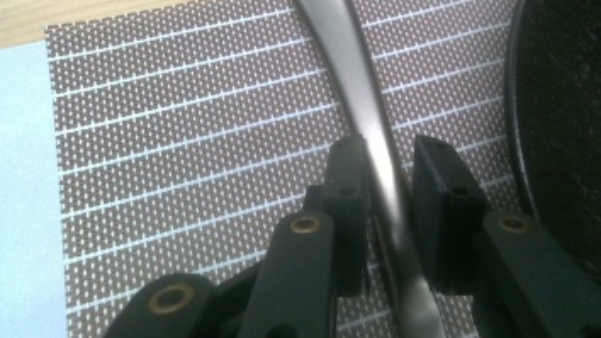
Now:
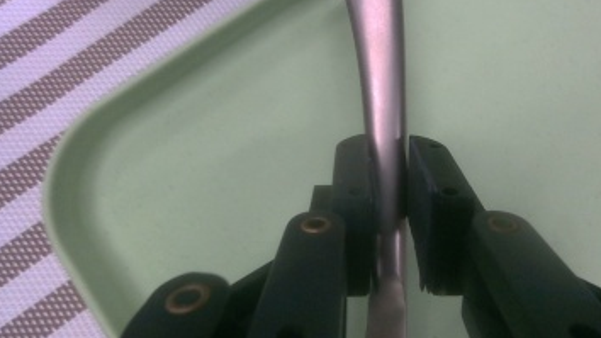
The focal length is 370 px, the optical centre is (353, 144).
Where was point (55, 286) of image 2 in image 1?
out of view
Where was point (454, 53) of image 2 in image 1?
out of view
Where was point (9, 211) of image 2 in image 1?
out of view
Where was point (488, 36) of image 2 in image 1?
out of view
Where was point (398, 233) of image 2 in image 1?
moved
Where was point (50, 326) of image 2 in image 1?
out of view
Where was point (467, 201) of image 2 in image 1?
on the gripper
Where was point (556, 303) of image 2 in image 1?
on the gripper
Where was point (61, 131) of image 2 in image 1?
out of view
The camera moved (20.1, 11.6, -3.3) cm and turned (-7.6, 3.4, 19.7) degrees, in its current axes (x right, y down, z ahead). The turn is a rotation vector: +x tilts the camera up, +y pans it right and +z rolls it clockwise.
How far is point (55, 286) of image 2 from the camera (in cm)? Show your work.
Same point in image 1: out of view, so can't triangulate
Depth by eye: about 12.3 cm
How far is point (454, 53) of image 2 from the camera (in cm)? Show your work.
Same point in image 1: out of view, so can't triangulate
Depth by eye: about 13.8 cm
